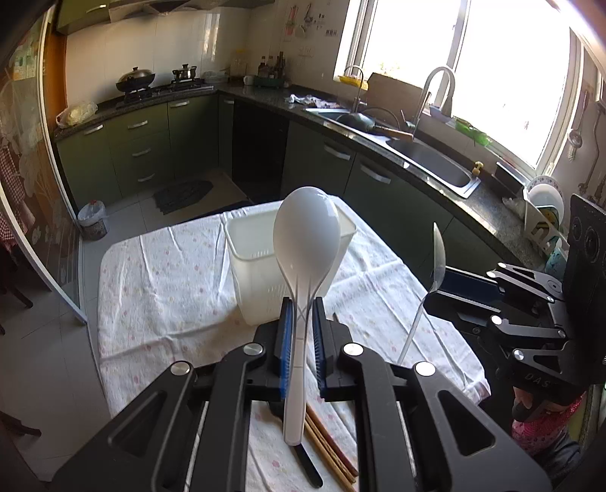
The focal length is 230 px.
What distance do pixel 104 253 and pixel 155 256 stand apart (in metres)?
1.300

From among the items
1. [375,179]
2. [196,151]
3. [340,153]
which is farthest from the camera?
[196,151]

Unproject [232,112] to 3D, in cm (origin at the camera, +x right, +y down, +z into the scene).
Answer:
(-45.3, -89.7, 131.5)

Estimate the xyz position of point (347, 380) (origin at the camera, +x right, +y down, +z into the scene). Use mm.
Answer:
(16, 44, 68)

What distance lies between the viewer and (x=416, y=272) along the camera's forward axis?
2.493 feet

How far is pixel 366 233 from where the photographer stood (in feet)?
1.691

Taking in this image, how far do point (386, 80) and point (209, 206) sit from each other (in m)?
1.455

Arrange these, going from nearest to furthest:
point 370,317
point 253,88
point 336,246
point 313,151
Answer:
point 336,246 → point 370,317 → point 313,151 → point 253,88

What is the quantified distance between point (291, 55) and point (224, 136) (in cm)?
86.5

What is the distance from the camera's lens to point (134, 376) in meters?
0.228

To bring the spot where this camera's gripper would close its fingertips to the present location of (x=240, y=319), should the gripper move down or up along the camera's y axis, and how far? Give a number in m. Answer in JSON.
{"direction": "down", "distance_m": 0.072}

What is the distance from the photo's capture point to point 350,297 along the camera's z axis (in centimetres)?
38.4

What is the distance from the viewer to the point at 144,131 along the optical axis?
119.9 centimetres

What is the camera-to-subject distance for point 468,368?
0.302 metres

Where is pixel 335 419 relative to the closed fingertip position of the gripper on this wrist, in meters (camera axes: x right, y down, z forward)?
(0.046, 0.191, 0.113)

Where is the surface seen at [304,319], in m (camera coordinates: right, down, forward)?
(0.002, 0.035, 0.112)

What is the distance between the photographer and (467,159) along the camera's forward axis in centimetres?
86.8

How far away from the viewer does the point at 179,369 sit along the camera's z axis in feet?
0.206

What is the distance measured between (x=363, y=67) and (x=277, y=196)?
109.4 centimetres

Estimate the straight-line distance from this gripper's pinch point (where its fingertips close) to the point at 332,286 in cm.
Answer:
27.5

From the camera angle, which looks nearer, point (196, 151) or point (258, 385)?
point (258, 385)

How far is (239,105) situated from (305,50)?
28.39 inches

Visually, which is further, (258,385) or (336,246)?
(336,246)

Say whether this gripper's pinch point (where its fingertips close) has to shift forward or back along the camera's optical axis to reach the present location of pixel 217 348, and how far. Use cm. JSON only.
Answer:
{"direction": "forward", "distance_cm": 15.9}

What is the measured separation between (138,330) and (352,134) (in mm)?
869

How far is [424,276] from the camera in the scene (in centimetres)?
73.4

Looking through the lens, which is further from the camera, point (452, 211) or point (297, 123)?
point (297, 123)
